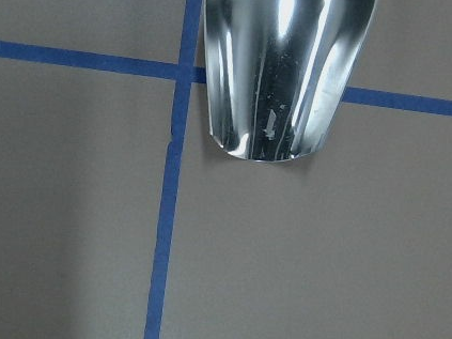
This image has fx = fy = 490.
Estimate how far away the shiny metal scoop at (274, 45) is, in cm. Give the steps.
Actual span ≈ 8.9 cm
Opposite edges: (204, 45), (361, 45)
Apparent span = 361 − 204 = 157 px
Distance from the camera = focal length × actual span / apparent span = 490 × 8.9 / 157 = 27.8 cm
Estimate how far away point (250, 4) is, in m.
0.278
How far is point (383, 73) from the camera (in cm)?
31.9
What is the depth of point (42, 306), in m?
0.320
